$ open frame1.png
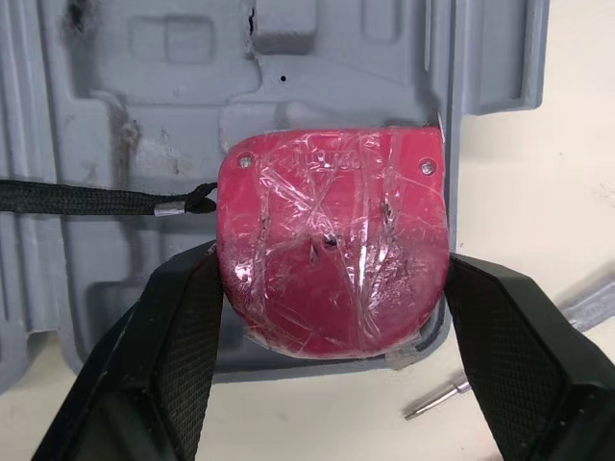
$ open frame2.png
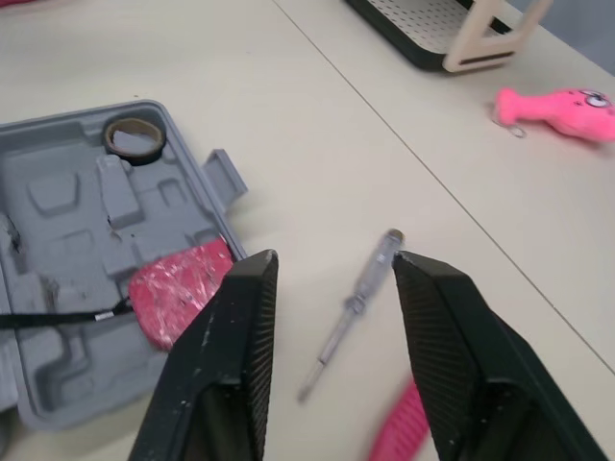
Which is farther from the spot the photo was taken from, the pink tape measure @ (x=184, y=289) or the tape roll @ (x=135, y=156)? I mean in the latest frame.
the tape roll
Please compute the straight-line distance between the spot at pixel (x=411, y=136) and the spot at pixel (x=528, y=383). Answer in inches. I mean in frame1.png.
approx. 2.3 inches
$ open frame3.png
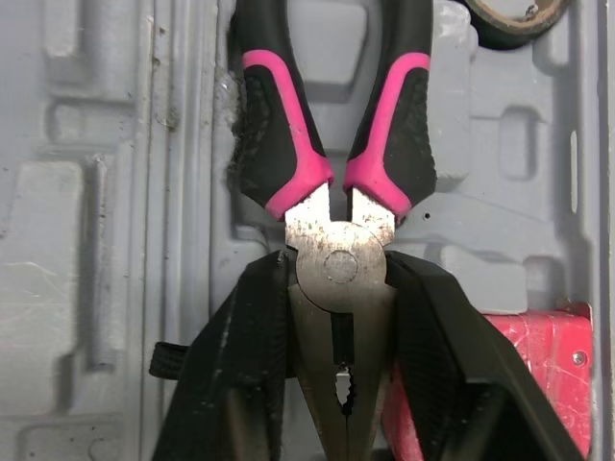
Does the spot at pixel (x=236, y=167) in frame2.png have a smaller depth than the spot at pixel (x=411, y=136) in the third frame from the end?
nope
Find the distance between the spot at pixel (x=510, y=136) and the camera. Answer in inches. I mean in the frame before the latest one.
approx. 14.5 inches
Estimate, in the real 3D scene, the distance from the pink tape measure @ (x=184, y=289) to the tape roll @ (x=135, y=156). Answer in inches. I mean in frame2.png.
approx. 4.3 inches
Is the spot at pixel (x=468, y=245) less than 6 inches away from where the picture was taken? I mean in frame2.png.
nope
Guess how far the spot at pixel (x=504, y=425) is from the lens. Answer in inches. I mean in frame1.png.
approx. 2.8 inches
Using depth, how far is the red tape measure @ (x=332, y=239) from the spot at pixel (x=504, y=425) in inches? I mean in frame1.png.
approx. 2.0 inches
